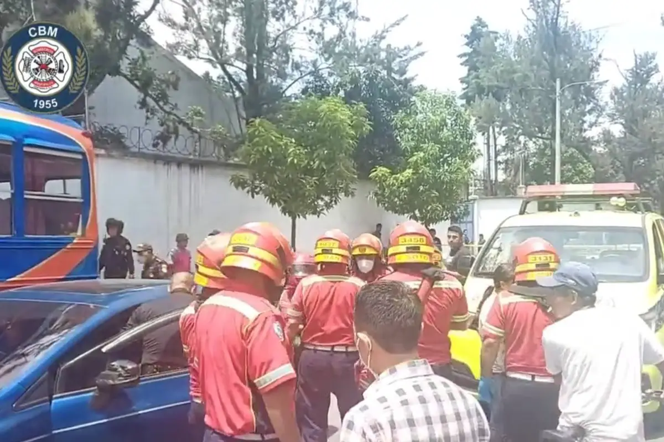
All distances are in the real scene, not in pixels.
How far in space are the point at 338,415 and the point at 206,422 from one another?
446cm

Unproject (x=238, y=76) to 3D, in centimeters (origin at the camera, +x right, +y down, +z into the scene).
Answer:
(-256, -395, 2209)

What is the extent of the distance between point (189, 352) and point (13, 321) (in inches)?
53.0

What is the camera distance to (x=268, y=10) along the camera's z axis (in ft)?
71.1

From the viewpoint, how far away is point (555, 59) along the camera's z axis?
3316 cm

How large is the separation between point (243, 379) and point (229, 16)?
61.8 ft

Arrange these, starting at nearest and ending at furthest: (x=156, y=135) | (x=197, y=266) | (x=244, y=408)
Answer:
(x=244, y=408) < (x=197, y=266) < (x=156, y=135)

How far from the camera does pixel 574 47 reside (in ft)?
109

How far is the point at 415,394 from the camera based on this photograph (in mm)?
2168

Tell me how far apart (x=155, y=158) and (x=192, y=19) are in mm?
6134

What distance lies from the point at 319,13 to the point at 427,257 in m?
18.6

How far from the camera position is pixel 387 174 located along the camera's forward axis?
22.0 meters

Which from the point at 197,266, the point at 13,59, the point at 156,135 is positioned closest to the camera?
the point at 197,266

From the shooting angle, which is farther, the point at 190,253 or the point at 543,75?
the point at 543,75

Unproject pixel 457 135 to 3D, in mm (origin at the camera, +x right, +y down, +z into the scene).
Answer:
(3470, -2382, 22422)

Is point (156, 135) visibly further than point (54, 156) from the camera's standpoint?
Yes

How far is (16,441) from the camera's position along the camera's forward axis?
371cm

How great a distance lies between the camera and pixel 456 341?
648 cm

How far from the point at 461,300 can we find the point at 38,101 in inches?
223

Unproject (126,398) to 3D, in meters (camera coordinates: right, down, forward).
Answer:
(-1.07, 0.93, 4.23)

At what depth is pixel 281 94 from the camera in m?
22.1

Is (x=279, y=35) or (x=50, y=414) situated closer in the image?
(x=50, y=414)

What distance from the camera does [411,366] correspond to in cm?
224
